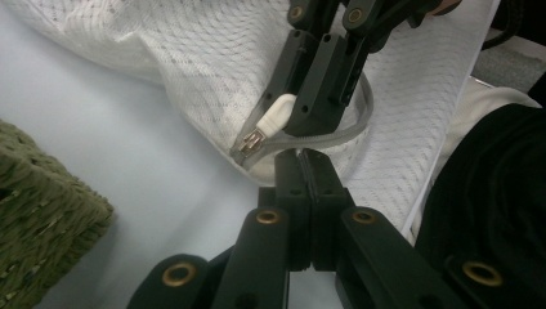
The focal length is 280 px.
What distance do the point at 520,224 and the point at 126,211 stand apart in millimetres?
243

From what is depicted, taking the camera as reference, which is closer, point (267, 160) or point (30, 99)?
point (267, 160)

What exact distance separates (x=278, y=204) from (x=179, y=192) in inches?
2.70

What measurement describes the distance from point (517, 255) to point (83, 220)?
24.4 cm

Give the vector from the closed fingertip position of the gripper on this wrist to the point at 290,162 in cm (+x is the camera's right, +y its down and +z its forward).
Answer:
(-0.4, -0.4, -1.7)

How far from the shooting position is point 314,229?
3.03 inches

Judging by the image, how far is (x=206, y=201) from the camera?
128 mm

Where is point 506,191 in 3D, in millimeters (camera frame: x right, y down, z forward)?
(173, 28, 204)

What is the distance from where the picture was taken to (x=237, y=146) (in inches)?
4.23

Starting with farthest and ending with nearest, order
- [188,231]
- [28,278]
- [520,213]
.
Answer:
[520,213] → [188,231] → [28,278]

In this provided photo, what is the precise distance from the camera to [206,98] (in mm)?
130

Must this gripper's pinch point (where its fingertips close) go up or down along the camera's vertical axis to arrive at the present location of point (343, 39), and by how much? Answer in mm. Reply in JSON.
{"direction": "up", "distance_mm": 48}

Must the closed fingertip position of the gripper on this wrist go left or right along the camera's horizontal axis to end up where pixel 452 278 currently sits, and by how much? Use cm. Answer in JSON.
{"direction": "right", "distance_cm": 2.4}

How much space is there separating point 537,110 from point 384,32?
0.798 ft

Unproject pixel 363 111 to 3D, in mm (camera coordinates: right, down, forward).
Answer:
(52, -24, 156)

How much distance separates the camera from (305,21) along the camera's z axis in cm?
11.5

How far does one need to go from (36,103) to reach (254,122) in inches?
4.85

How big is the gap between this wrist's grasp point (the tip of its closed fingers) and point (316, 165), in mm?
22

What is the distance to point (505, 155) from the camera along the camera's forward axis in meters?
0.22

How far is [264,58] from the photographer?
14.9 cm

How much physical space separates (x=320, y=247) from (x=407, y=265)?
2.7cm

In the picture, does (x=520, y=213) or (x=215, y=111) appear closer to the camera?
(x=215, y=111)

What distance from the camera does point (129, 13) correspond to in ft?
0.47

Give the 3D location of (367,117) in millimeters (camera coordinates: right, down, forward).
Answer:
(53, -20, 154)

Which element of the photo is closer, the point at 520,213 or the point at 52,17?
the point at 52,17

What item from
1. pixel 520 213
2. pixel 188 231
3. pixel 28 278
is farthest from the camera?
pixel 520 213

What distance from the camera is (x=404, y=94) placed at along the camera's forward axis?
0.550 feet
